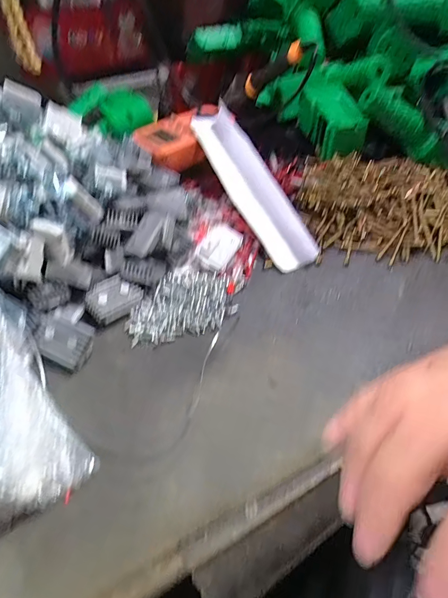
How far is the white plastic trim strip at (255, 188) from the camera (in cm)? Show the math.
Opposite edges: (205, 116), (303, 266)
Actual span ≈ 20.1 cm
Span in the image = √((303 - 205)² + (266 - 116)²) = 179 px
Focal length ≈ 390 px
Distance = focal length · actual span / span in the image = 390 · 20.1 / 179 = 43.8 cm
